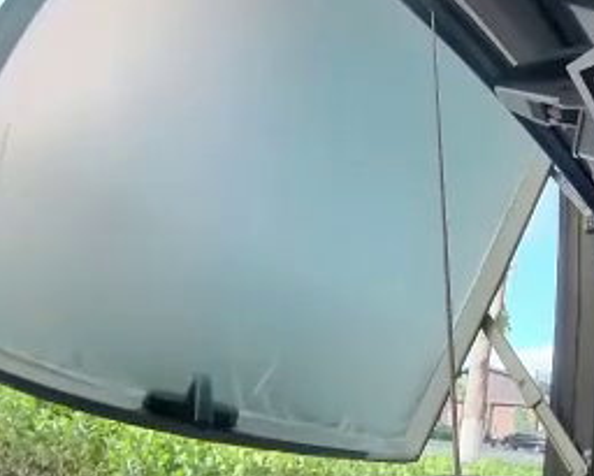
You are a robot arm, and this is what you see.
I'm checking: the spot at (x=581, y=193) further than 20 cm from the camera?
Yes
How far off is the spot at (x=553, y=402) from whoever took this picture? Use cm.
36.7 cm
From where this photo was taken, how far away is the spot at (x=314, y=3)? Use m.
0.470 m
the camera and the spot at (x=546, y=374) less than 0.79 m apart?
Yes
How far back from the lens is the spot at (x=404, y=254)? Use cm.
53.4 cm
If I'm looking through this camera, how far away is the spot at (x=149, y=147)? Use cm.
44.8 cm
